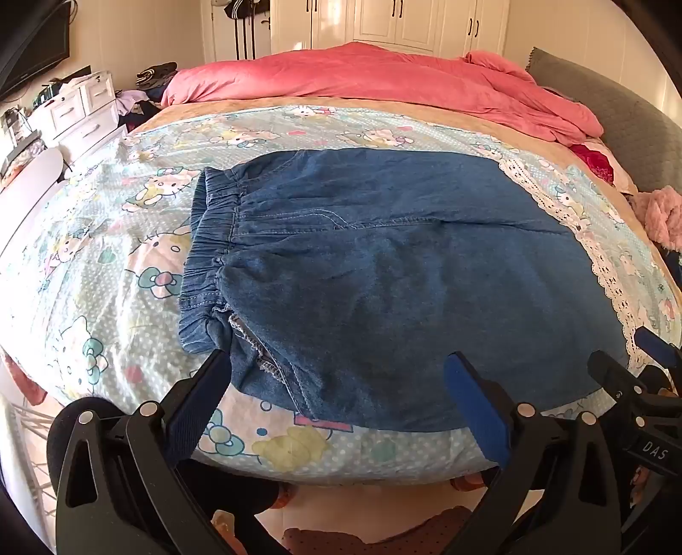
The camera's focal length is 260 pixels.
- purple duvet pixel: no purple duvet in this image
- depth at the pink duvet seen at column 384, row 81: 22.9 inches
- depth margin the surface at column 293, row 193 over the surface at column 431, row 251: 1.4 inches
